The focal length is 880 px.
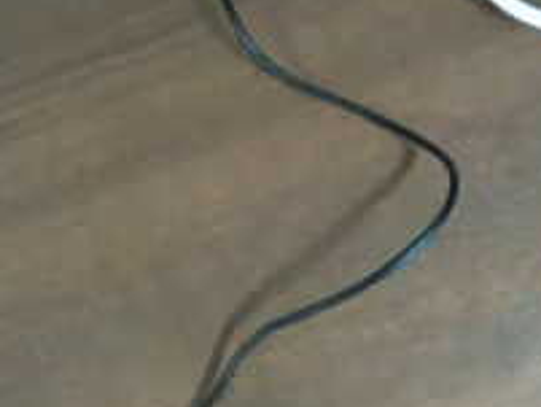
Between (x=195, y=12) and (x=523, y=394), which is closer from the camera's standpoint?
(x=523, y=394)

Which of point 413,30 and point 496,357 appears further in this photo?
point 413,30

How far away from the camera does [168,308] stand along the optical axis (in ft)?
1.48

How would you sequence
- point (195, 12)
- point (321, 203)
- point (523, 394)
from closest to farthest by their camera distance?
point (523, 394)
point (321, 203)
point (195, 12)

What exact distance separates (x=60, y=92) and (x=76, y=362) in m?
0.15

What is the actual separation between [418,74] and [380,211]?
0.247 feet

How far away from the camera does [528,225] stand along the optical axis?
43.3cm

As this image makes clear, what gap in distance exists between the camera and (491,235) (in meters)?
0.43

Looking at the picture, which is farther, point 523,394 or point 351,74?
point 351,74

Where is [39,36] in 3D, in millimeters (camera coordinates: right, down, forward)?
(-131, -95, 494)

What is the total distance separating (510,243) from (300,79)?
0.14 m

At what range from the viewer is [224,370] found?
437mm

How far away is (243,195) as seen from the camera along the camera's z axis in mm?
458

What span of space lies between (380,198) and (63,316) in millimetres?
177

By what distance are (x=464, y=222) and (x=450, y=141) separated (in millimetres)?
42

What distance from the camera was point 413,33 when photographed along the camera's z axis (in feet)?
1.51

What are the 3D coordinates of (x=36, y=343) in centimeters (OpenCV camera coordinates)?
(-12.3, 7.3, 46.0)

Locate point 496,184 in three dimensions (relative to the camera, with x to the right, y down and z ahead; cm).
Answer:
(11.4, -0.9, 43.9)

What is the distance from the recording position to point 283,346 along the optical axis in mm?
440

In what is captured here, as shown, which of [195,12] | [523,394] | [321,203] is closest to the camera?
[523,394]

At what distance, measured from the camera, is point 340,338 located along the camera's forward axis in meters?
0.44

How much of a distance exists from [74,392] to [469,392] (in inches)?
7.85

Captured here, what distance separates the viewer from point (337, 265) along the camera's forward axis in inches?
17.46
